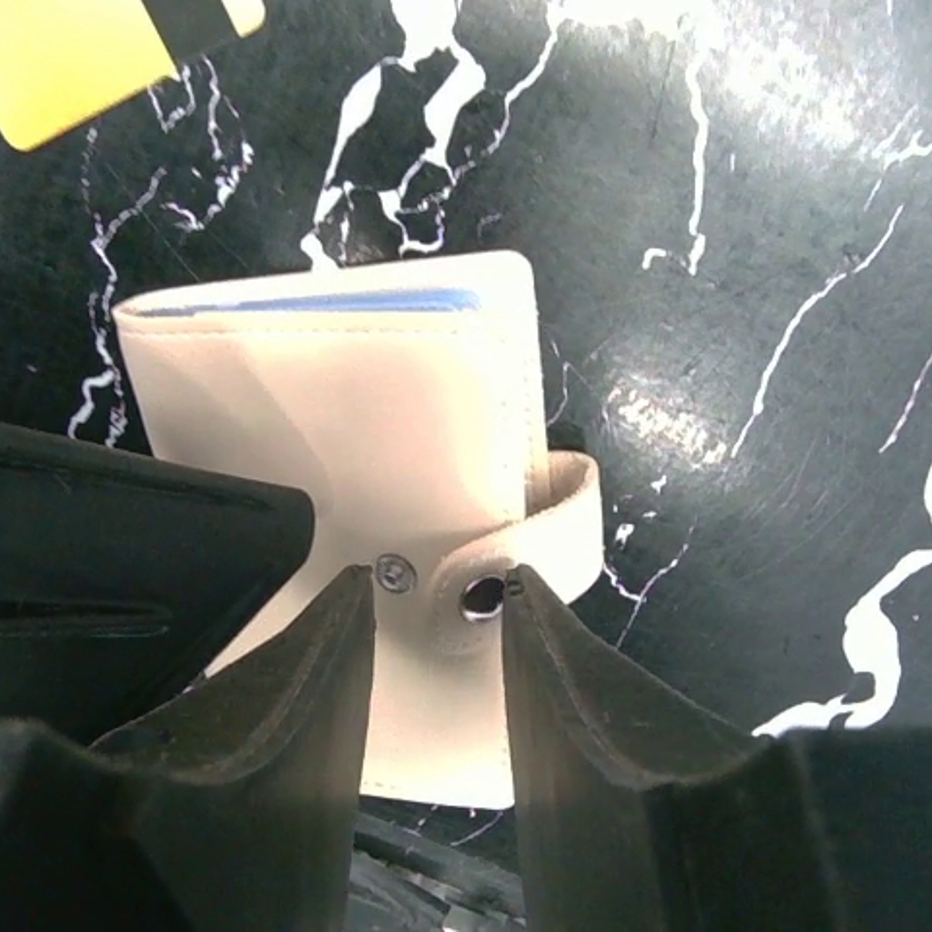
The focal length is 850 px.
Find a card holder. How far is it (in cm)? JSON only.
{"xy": [344, 383], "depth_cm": 14.7}
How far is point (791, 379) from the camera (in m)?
0.164
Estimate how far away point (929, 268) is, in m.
0.154
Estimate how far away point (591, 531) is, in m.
0.162
